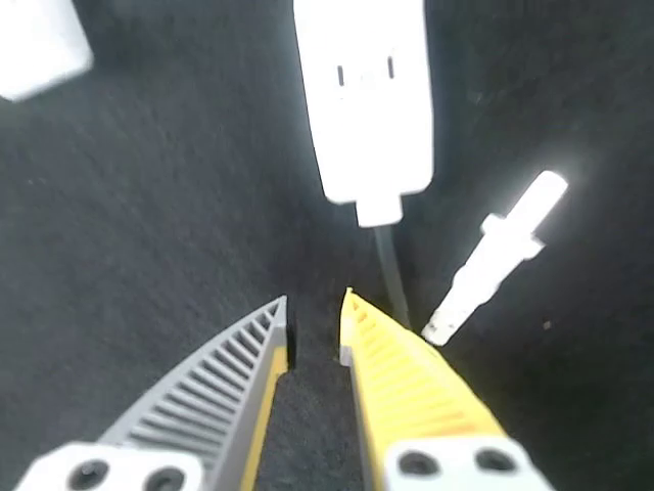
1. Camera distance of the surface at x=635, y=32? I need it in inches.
4.9 inches
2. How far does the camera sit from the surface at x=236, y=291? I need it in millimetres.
136 millimetres
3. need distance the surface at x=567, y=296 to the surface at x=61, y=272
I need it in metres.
0.147 metres
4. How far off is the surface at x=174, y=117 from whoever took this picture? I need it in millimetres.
131 millimetres
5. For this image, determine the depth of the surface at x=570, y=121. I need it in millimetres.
128 millimetres
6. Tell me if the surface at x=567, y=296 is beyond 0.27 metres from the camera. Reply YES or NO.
NO
